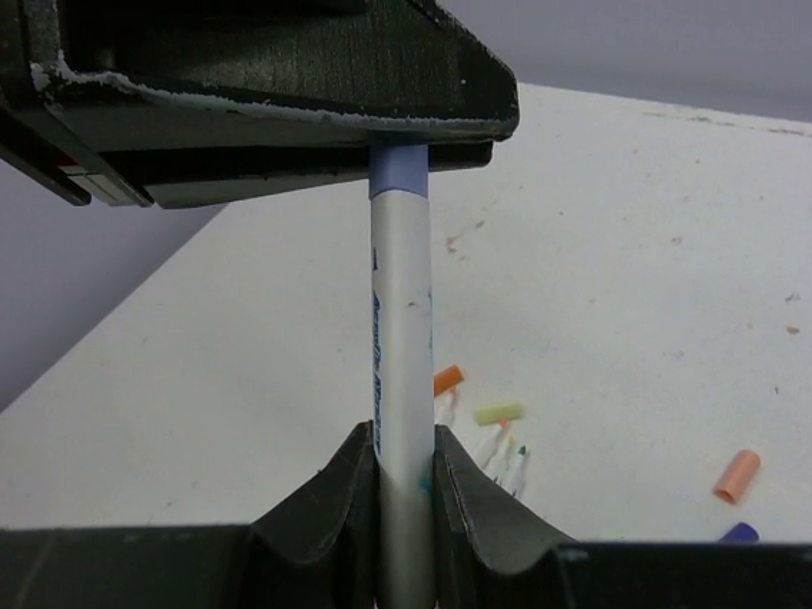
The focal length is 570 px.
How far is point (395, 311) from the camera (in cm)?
11.3
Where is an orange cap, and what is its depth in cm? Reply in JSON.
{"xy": [733, 483], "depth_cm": 31.0}
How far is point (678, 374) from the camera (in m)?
0.37
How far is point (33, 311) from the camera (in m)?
0.58
